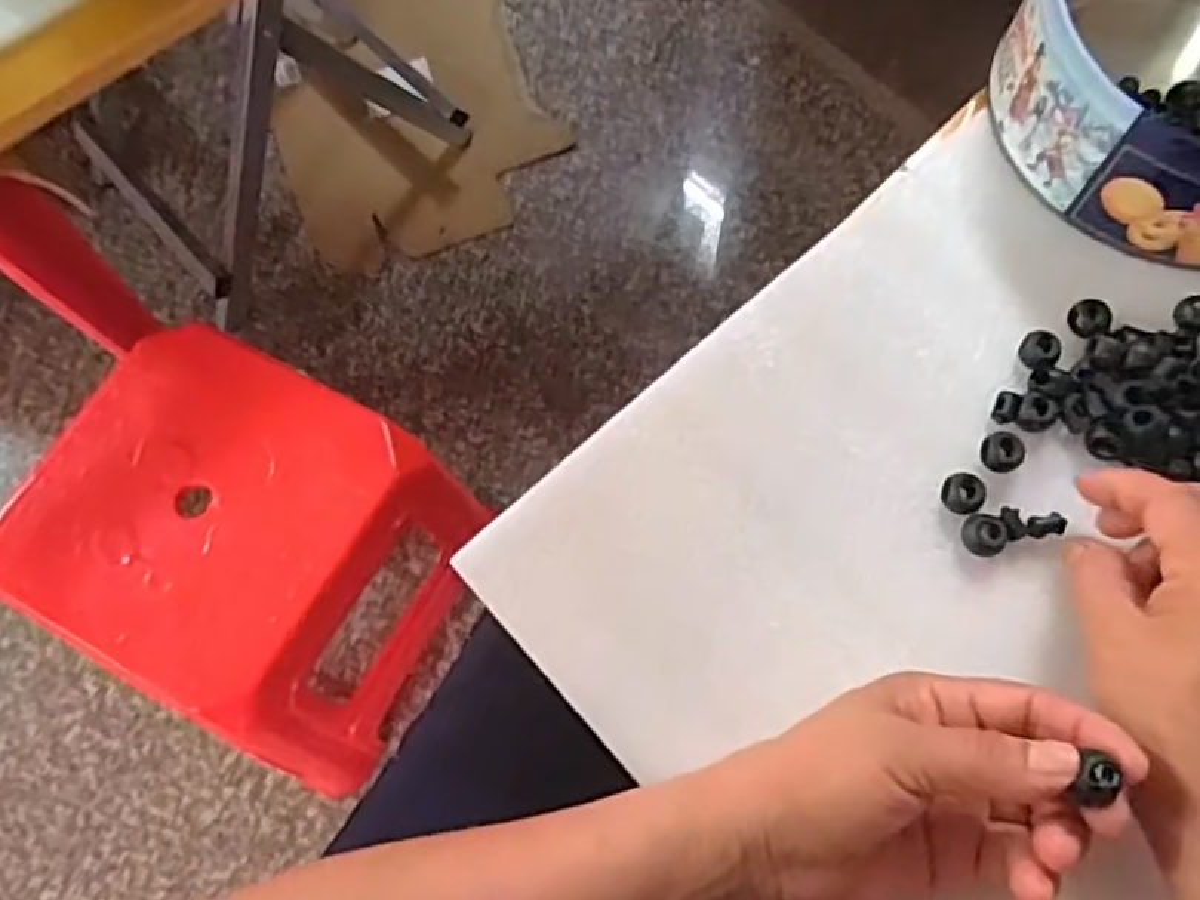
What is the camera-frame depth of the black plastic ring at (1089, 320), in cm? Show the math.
Opposite edges: (1066, 318), (1112, 318)
True size across the view: about 2.1 cm
Size in pixels = 1112 - 1066 = 46 px
Focal length: about 900 px
Depth = focal length * true size / size in pixels = 900 * 2.1 / 46 = 41.1 cm
